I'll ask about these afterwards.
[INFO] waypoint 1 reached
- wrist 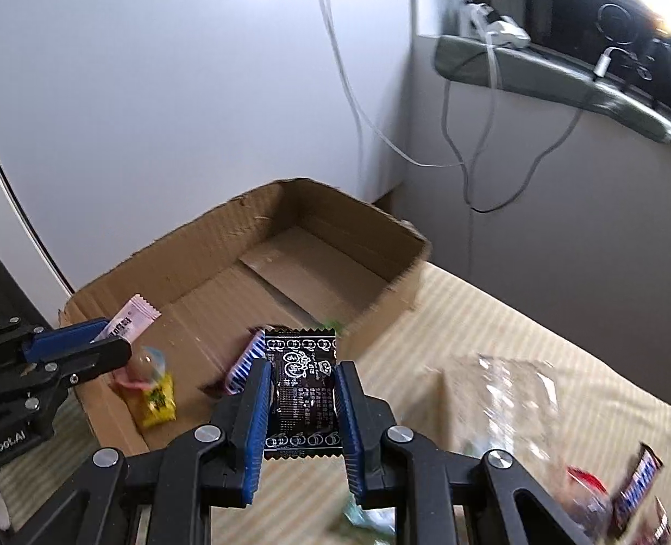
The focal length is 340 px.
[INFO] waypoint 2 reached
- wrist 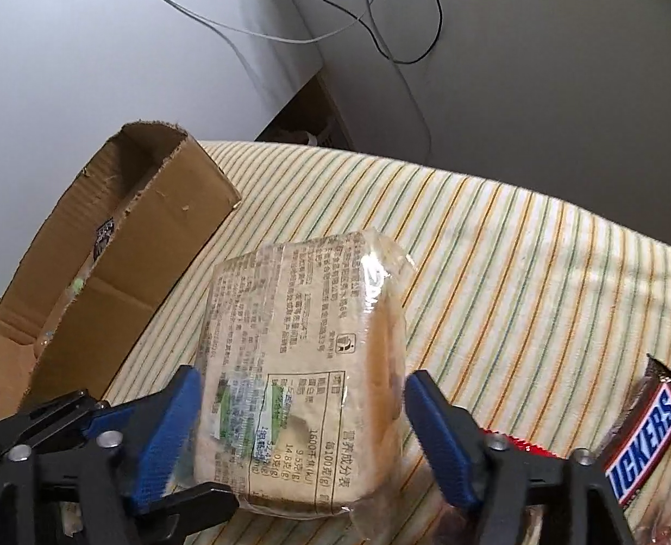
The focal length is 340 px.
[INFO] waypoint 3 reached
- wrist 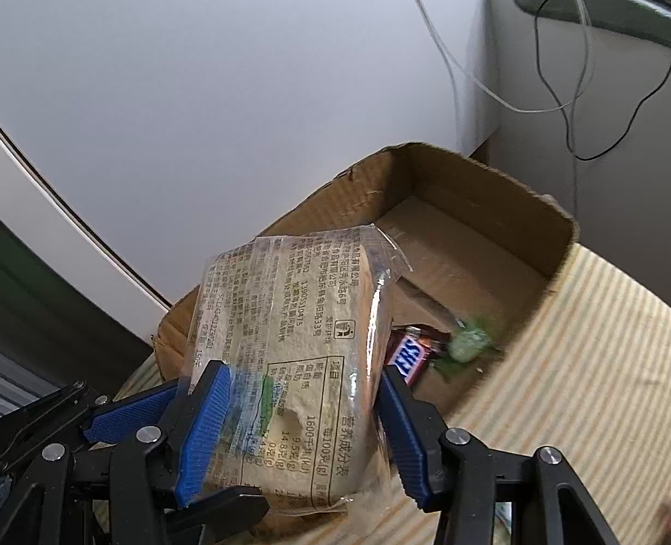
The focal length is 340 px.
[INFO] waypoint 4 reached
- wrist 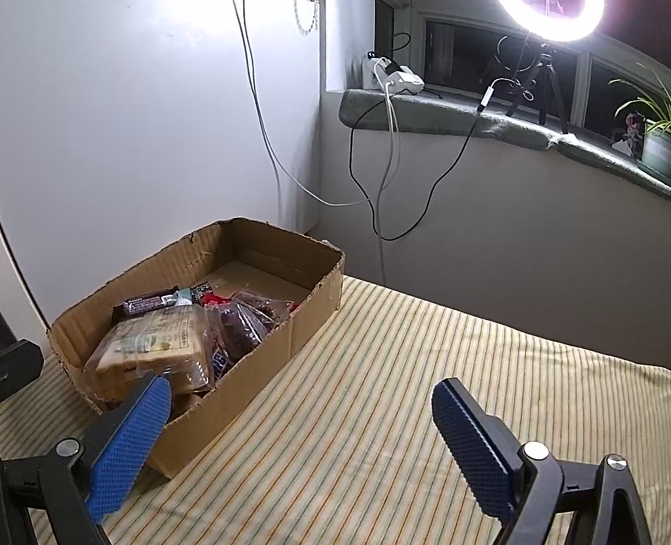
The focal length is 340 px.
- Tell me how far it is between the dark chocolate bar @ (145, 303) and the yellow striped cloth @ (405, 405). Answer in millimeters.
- ~257 millimeters
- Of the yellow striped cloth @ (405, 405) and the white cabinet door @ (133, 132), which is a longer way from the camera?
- The white cabinet door
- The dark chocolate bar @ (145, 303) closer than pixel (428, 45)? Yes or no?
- Yes
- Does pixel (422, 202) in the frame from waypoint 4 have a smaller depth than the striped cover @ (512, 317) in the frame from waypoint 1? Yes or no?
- No
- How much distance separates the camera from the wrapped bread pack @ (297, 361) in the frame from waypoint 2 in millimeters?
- ~112 millimeters
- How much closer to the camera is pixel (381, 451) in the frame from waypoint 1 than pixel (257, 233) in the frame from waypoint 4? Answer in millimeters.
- 314 millimeters
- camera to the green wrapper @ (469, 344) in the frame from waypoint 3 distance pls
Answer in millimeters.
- ~203 millimeters
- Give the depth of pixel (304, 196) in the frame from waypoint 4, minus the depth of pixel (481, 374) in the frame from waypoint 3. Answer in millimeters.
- 522 millimeters
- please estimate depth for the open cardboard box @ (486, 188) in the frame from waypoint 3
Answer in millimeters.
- ~231 millimeters
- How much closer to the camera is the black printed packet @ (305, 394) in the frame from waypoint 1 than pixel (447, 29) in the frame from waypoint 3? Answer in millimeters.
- 237 millimeters
